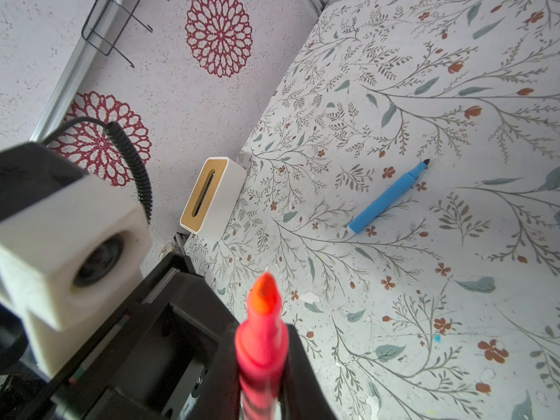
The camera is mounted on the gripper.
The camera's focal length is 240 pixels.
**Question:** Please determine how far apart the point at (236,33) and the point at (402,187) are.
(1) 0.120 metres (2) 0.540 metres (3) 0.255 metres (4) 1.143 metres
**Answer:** 2

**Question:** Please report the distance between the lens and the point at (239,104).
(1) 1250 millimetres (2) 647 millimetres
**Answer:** 2

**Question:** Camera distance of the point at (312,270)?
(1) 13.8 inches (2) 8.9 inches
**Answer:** 1

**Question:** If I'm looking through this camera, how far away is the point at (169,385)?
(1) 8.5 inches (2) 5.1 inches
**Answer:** 2

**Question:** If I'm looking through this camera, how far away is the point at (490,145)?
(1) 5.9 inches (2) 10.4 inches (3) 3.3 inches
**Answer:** 2

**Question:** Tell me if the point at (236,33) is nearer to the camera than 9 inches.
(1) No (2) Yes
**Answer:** 1

